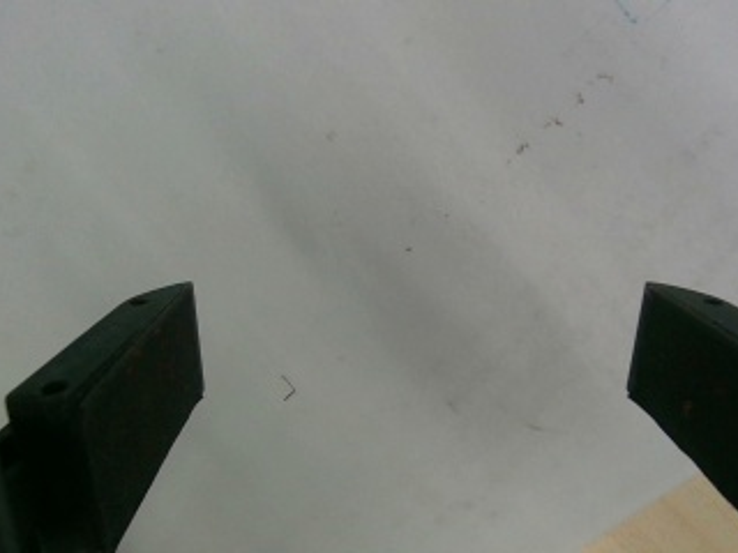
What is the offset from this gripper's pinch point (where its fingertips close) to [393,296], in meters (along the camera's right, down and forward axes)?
(-0.001, 0.000, 0.046)

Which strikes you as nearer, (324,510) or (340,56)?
(340,56)

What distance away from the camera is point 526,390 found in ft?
0.522

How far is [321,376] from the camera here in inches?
6.50

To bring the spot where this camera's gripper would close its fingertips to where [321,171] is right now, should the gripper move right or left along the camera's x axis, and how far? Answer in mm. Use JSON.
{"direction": "left", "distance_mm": 23}

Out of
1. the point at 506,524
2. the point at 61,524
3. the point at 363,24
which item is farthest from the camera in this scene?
the point at 506,524

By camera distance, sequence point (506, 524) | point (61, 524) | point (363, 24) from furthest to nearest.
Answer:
point (506, 524)
point (363, 24)
point (61, 524)

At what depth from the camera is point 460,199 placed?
152 millimetres

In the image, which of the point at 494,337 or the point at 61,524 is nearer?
the point at 61,524

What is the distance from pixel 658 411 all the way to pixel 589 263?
68 millimetres

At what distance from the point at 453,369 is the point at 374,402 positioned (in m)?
0.028

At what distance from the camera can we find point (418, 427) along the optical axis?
0.165 m

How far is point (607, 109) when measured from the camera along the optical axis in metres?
0.144

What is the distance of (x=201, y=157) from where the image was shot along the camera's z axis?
0.517ft

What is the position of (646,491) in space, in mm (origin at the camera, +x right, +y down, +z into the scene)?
(90, 70, 161)

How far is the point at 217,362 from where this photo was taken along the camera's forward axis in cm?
16.8

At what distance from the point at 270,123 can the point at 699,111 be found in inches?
4.91

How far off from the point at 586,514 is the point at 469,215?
0.106 m

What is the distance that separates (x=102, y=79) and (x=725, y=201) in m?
0.192

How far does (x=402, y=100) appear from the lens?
0.488 feet

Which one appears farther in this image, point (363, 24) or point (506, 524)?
point (506, 524)

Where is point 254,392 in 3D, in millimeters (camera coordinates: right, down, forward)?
(-38, 39, 168)

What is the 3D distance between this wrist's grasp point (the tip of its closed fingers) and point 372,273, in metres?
0.047

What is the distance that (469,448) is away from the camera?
164mm

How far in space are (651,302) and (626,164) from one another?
0.230 feet

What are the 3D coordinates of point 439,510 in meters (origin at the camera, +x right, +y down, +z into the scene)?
(0.024, 0.079, 0.168)

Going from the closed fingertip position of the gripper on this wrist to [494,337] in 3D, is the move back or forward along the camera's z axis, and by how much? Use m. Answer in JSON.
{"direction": "forward", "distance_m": 0.045}
